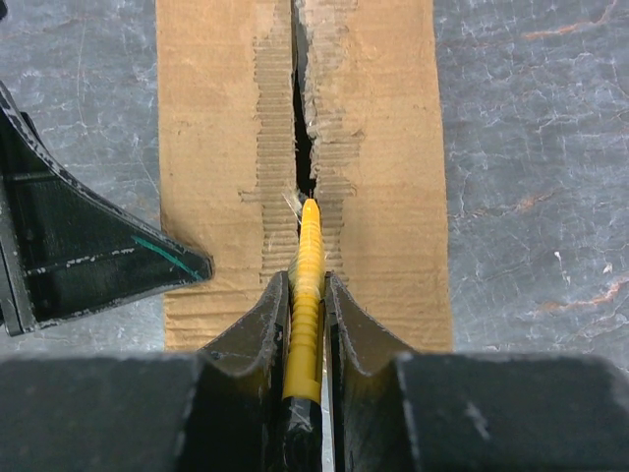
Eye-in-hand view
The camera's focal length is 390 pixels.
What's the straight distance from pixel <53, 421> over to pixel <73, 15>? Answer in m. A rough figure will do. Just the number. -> 0.50
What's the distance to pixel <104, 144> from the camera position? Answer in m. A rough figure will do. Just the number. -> 0.39
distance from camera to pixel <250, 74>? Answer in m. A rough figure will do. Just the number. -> 0.20
